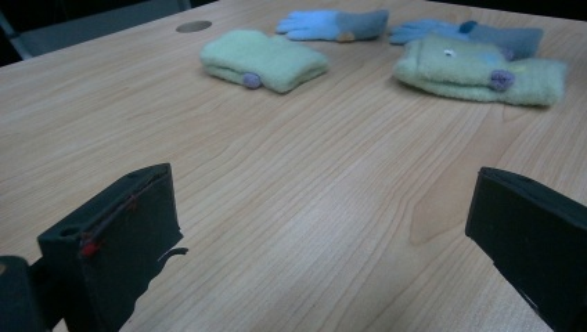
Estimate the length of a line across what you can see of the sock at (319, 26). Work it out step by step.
True size: about 12.7 cm
Endpoints: (277, 26), (385, 26)
Apparent size = 385 - 277 = 108 px
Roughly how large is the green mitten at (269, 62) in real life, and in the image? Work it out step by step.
True size: about 11.1 cm
Endpoints: (204, 47), (319, 74)
Apparent size = sqrt((319 - 204)^2 + (74 - 47)^2) = 118 px
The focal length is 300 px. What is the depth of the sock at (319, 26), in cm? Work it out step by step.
Depth = focal length * true size / apparent size = 300 * 12.7 / 108 = 35.3 cm
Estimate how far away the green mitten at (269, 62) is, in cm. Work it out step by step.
Depth = focal length * true size / apparent size = 300 * 11.1 / 118 = 28.2 cm
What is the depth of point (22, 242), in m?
0.157
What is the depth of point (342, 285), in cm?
12.9
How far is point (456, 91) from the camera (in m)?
0.228
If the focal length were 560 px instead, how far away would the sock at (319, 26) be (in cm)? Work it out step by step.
Depth = focal length * true size / apparent size = 560 * 12.7 / 108 = 65.9 cm
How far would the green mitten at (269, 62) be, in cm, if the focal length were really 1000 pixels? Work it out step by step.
Depth = focal length * true size / apparent size = 1000 * 11.1 / 118 = 94.1 cm
